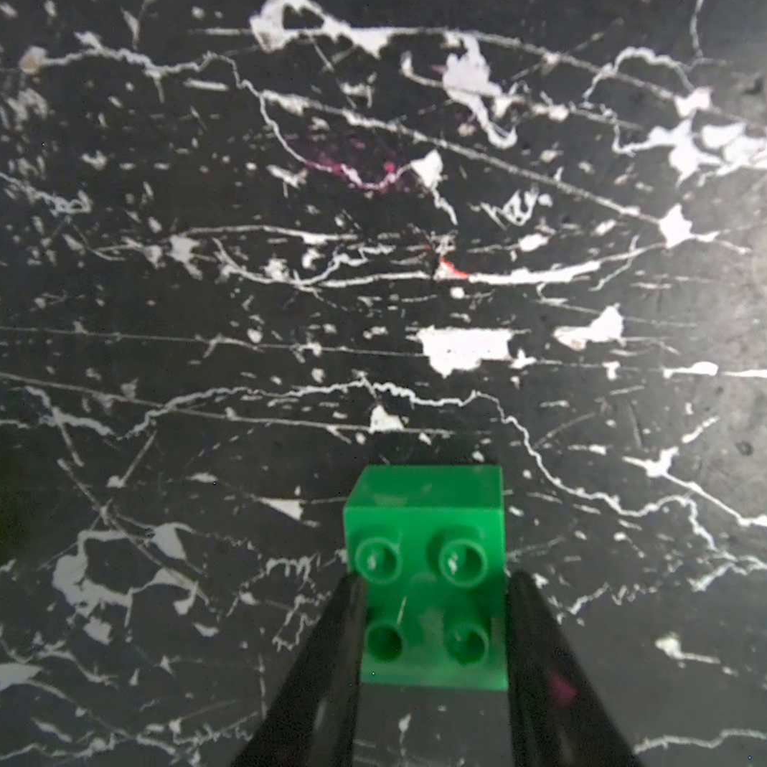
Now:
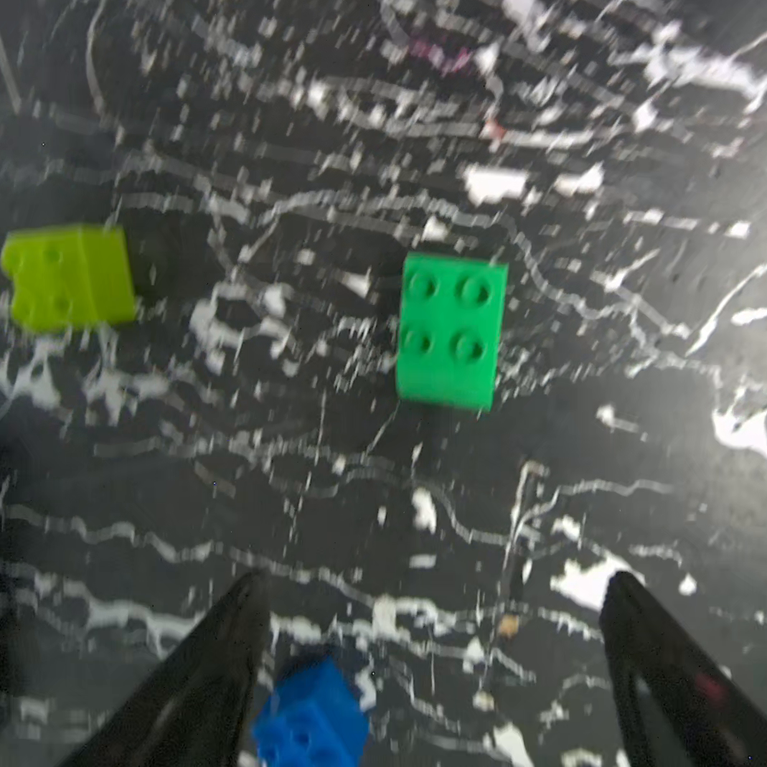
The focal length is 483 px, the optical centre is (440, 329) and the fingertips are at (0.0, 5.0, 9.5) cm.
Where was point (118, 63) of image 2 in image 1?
out of view
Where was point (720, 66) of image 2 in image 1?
out of view
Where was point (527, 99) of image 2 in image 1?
[499, 217]
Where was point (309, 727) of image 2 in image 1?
out of view
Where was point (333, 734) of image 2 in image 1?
out of view
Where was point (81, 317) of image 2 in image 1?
out of view
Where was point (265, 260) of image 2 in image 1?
[146, 483]
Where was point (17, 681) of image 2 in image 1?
out of view
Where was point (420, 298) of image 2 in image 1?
[376, 573]
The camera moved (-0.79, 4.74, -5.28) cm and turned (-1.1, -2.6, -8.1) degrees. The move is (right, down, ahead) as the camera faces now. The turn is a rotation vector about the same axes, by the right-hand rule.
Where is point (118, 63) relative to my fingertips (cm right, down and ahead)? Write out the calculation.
In image 1: out of view, so can't triangulate
Depth ≈ 17.4 cm
Right of the camera ≈ -11.6 cm
Down from the camera ≈ -9.0 cm
Offset = (right, down, depth) − fingertips = (-11.6, -9.0, 17.4) − (0.0, 5.0, 9.5) = (-11.6, -14.0, 7.9) cm
Between the fingers? no
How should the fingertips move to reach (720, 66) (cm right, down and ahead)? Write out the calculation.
In image 1: out of view, so can't triangulate
Depth ≈ 14.4 cm
Right of the camera ≈ 8.4 cm
Down from the camera ≈ -7.4 cm
Offset = (right, down, depth) − fingertips = (8.4, -7.4, 14.4) − (0.0, 5.0, 9.5) = (8.4, -12.4, 4.9) cm
Between the fingers? no
